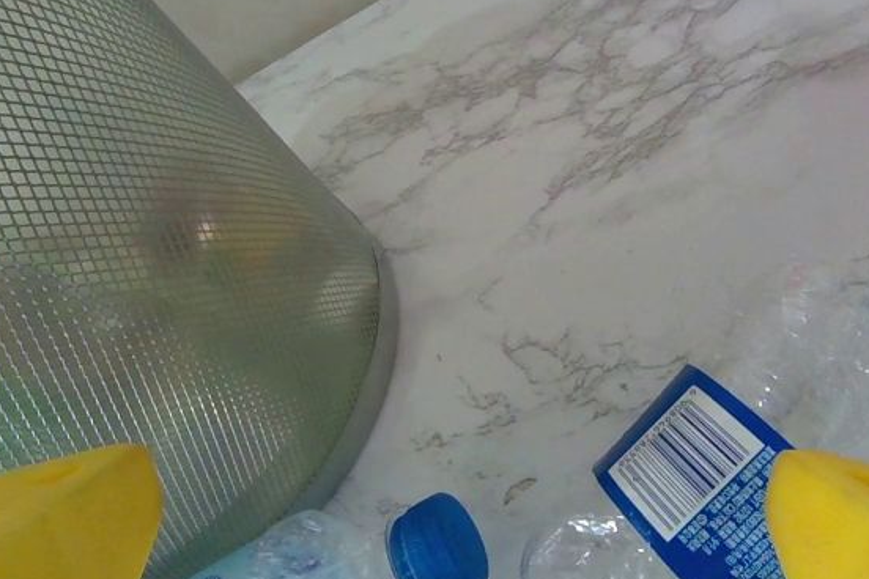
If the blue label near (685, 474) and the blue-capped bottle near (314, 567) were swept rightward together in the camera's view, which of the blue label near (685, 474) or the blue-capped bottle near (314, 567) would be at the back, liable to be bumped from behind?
the blue-capped bottle

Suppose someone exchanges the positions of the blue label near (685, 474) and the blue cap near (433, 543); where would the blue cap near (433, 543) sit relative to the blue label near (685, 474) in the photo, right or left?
right

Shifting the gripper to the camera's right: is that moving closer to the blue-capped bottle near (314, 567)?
no

